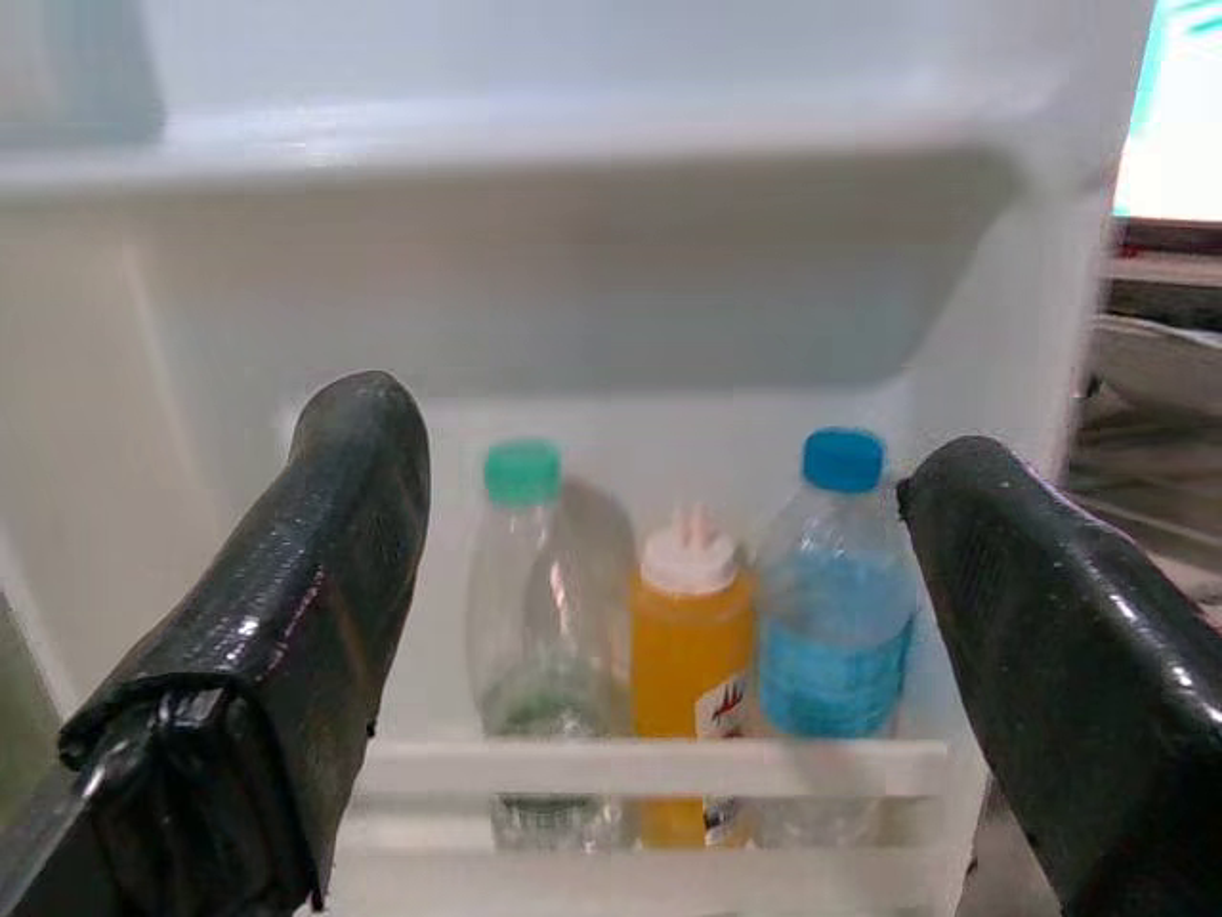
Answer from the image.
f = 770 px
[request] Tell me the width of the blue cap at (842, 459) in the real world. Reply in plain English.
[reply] 1.0 in wide.
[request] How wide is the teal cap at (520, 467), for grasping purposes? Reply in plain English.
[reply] Around 1.1 in across.
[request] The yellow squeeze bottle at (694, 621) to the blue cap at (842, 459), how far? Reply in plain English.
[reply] The distance is about 3.1 in.
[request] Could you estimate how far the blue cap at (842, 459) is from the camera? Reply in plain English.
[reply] I'd estimate 10.0 in.
